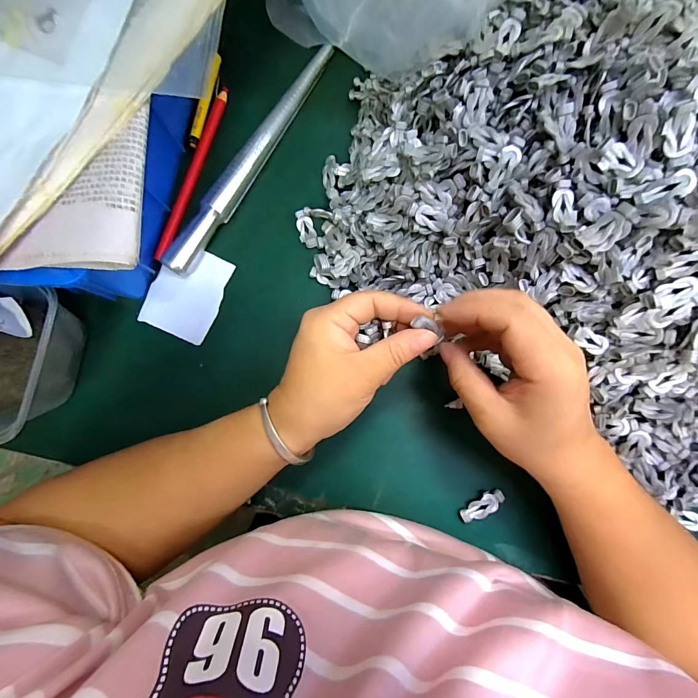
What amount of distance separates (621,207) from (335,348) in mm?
195

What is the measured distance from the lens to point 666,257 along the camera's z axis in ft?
0.69

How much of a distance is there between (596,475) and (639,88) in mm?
228

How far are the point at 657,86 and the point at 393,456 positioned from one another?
0.967 ft

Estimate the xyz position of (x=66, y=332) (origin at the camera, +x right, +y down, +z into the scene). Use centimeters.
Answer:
(-22.1, -1.3, 27.0)

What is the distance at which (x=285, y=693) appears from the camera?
0.432 ft

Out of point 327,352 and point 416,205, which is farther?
point 416,205

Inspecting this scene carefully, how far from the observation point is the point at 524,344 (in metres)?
0.18

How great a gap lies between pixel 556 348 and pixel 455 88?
188 mm

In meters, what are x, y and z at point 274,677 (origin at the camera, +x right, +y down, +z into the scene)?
(-0.029, 0.127, 0.133)

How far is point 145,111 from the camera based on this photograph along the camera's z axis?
21.0 centimetres

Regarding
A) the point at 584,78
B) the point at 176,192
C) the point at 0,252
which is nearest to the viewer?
the point at 0,252

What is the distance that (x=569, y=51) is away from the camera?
22.1cm

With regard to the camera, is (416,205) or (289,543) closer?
(289,543)

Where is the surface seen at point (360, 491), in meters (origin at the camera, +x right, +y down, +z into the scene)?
(0.009, 0.115, 0.278)

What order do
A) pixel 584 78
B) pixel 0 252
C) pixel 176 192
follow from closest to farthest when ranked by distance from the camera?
pixel 0 252, pixel 584 78, pixel 176 192

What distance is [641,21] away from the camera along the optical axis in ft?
0.72

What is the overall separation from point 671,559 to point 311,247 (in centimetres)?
32.5

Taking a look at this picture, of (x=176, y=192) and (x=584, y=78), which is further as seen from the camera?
(x=176, y=192)

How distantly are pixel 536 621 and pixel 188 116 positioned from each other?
1.438 ft

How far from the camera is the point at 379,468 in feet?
0.92

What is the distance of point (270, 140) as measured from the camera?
29.6 cm

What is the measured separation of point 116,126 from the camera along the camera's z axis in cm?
20.5
